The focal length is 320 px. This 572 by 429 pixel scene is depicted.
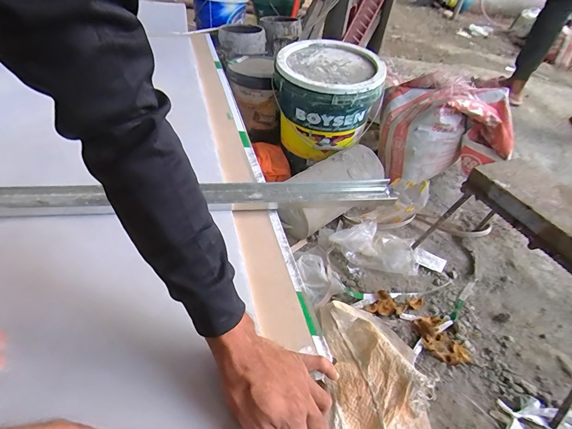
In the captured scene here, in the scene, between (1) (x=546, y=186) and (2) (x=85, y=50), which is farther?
(1) (x=546, y=186)

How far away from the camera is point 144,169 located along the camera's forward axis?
258 millimetres

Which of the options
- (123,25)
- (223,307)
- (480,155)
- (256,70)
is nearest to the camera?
(123,25)

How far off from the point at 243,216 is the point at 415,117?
601mm

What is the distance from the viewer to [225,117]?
0.743 metres

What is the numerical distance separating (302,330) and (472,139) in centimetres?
81.3

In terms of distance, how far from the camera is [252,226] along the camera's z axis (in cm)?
51.9

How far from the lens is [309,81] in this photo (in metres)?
0.821

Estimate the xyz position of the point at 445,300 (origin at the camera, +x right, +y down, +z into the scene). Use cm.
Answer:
(36.3, 19.6, 73.8)

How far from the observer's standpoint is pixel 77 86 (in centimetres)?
20.7

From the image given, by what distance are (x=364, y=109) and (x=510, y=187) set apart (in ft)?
1.345

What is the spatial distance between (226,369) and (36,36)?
293 millimetres

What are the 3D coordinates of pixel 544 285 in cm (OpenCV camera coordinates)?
(62.0, 17.0, 77.7)

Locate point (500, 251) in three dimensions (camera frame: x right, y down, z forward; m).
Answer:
(0.568, 0.098, 0.859)

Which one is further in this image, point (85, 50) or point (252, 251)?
point (252, 251)

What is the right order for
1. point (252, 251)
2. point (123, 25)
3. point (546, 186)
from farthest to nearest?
point (546, 186), point (252, 251), point (123, 25)

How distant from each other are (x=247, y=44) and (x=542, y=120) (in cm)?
159.9

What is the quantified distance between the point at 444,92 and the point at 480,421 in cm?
78.0

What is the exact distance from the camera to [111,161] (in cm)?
25.8

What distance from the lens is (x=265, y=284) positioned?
1.482 ft

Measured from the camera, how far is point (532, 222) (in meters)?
0.559

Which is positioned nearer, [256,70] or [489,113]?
[489,113]

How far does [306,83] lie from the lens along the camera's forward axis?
817 mm
